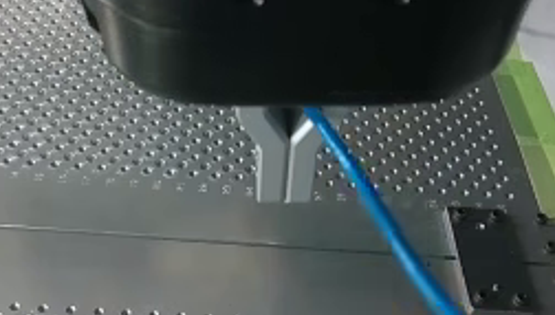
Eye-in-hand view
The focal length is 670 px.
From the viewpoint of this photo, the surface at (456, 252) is 21.8 in away.
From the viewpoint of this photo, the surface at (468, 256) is 21.7 in away.
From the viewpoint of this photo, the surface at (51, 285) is 19.2 in away.
